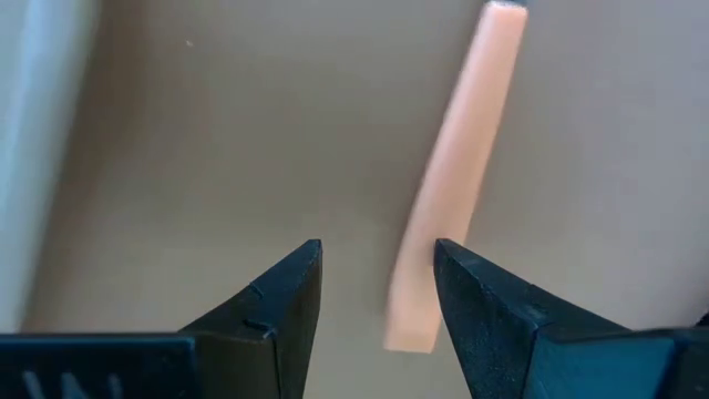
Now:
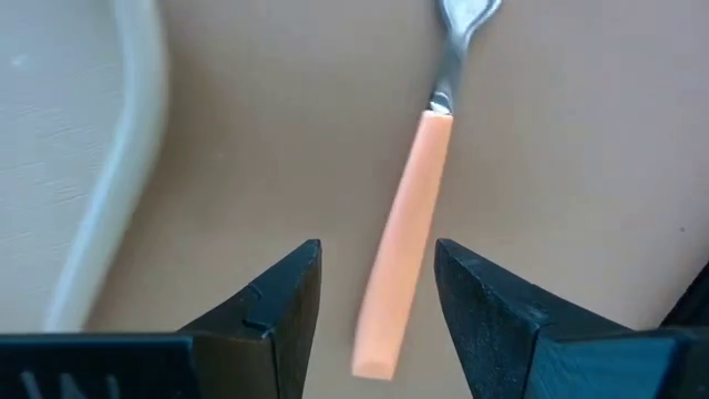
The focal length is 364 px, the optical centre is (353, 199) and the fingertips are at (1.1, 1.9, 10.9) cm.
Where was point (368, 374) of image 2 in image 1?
[403, 347]
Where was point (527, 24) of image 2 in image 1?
out of view
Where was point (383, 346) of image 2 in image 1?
[420, 316]
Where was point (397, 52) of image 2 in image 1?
out of view
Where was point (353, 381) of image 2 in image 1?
[387, 354]
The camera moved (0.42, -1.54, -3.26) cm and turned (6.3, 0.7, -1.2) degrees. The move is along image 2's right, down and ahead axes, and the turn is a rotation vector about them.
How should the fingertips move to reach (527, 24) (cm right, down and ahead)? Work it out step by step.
Same point in image 1: out of view, so can't triangulate
Depth ≈ 12.7 cm
Right of the camera ≈ 6.2 cm
Down from the camera ≈ -6.2 cm
Offset = (right, down, depth) − fingertips = (6.2, -6.2, 12.7) − (1.1, 1.9, 10.9) = (5.1, -8.1, 1.8) cm
Would the fingertips close on that exact spot? no
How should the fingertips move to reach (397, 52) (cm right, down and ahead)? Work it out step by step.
Same point in image 1: out of view, so can't triangulate
Depth ≈ 12.9 cm
Right of the camera = (x − centre x) × depth / focal length = (397 − 353) × 12.9 / 364 = 1.6 cm
Down from the camera = (y − centre y) × depth / focal length = (52 − 199) × 12.9 / 364 = -5.2 cm
Offset = (right, down, depth) − fingertips = (1.6, -5.2, 12.9) − (1.1, 1.9, 10.9) = (0.5, -7.1, 2.0) cm
Would the fingertips close on that exact spot? no
